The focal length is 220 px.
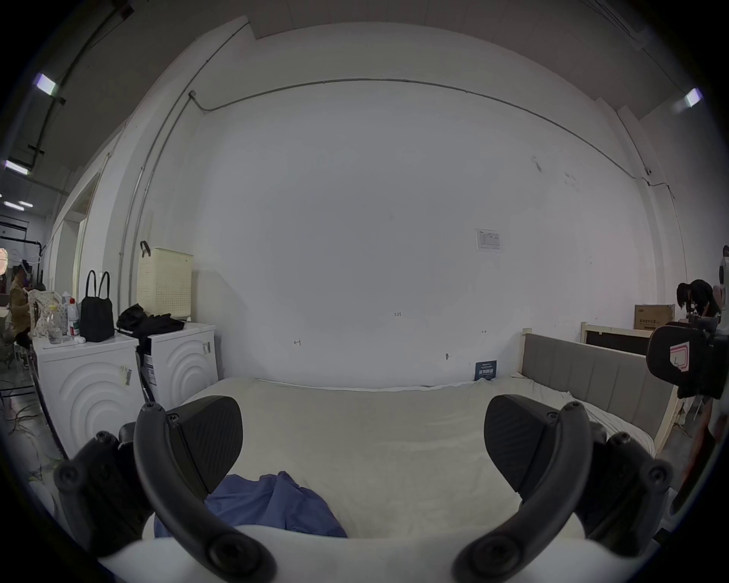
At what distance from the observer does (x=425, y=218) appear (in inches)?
53.59

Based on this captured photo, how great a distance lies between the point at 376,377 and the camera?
132.5cm

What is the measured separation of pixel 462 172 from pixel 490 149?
1.493ft

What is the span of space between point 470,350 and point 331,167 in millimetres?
1618

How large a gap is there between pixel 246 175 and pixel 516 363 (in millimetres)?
2547

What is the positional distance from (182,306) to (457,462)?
1763 millimetres

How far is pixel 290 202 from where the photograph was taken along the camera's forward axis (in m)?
1.39

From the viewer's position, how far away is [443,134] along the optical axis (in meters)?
1.39

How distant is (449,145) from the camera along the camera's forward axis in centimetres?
138.2

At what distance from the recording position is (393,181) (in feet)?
4.51

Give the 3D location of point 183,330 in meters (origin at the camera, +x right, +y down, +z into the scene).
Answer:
(-1.040, 0.217, 0.940)

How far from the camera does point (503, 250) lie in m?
1.34

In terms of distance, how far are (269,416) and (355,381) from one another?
2.099ft

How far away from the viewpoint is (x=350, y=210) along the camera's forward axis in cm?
137.2

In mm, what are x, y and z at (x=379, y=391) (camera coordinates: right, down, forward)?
(82, 581, 1171)

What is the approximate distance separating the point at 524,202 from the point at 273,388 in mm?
2270

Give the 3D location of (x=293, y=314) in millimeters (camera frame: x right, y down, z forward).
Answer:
(-468, 142, 1354)

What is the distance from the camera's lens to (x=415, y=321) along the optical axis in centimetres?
133.7
